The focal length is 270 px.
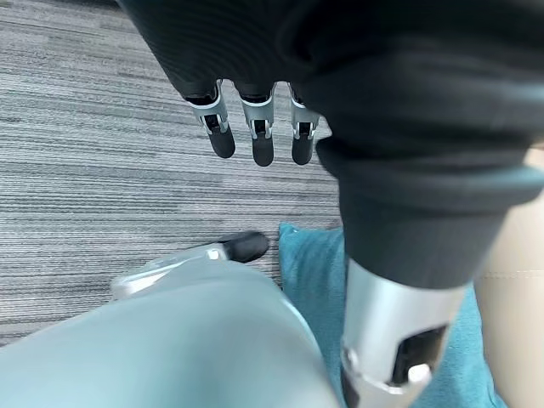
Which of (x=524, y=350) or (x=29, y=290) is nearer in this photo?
(x=524, y=350)

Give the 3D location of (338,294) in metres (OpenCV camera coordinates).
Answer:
(0.095, 0.118, 0.416)

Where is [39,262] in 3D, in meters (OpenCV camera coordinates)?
(-0.425, 0.077, 0.474)

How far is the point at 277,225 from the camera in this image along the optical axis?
0.615 m

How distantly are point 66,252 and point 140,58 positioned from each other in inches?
17.90

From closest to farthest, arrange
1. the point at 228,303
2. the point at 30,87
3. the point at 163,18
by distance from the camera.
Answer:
1. the point at 163,18
2. the point at 228,303
3. the point at 30,87

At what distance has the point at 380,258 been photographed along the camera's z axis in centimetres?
6.2

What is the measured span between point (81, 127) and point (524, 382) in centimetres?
83.0

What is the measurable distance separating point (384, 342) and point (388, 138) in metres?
0.052

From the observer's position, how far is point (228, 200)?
1.961ft

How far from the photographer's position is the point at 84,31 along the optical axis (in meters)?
0.591

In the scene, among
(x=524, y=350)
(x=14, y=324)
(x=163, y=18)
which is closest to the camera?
(x=163, y=18)

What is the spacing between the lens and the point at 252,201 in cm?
61.2

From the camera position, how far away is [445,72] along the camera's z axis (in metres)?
0.043

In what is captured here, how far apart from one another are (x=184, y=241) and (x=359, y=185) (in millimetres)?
538

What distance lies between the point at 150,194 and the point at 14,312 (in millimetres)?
298

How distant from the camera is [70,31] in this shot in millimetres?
581

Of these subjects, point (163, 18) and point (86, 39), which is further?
point (86, 39)

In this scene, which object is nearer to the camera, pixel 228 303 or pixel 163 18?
pixel 163 18

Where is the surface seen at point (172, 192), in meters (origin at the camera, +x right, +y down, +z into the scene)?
(-0.225, -0.057, 0.567)

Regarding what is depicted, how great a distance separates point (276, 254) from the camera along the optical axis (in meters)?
0.590

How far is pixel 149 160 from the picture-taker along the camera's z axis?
568 mm

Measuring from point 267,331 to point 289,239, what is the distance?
433mm
